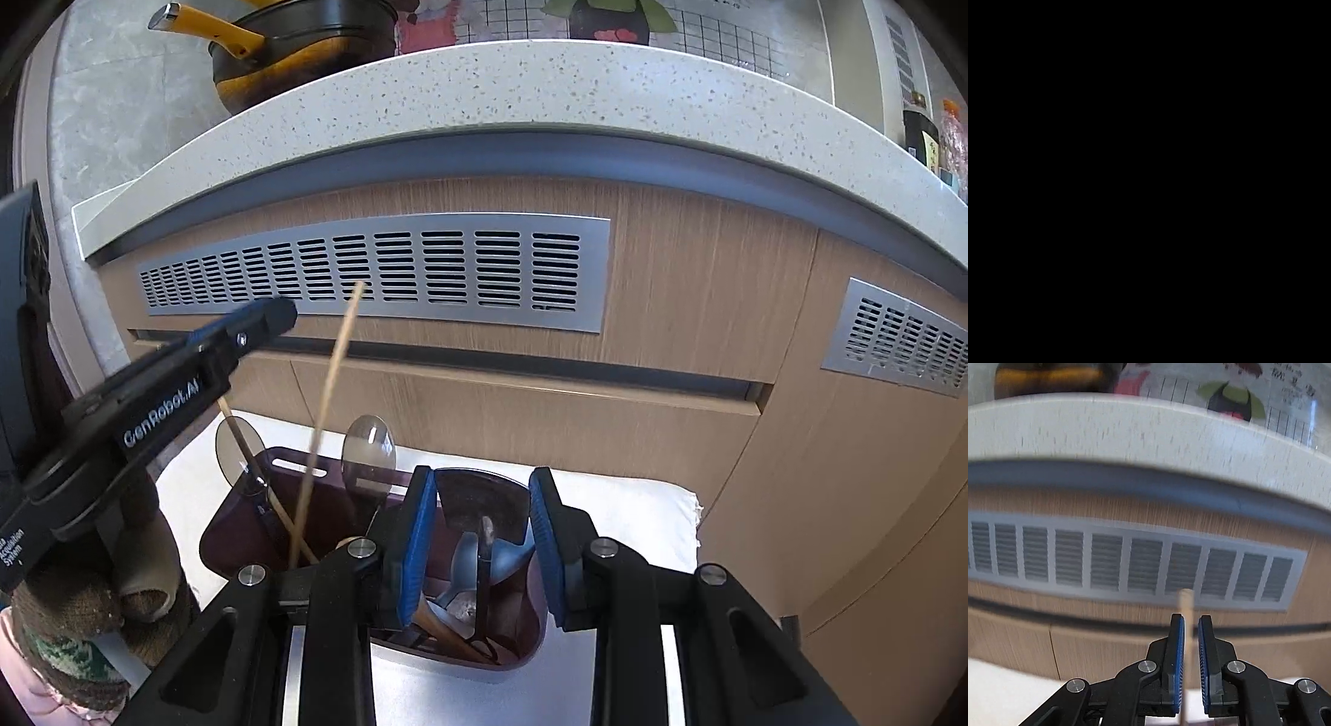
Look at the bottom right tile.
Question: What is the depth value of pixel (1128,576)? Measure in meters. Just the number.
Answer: 0.222

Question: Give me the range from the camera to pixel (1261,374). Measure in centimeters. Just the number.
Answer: 61.6

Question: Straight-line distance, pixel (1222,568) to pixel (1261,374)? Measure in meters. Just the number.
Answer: 0.835

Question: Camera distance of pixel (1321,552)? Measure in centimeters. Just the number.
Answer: 22.2

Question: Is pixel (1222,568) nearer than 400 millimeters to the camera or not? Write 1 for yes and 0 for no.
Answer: 1

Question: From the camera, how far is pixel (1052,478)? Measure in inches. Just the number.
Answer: 7.6

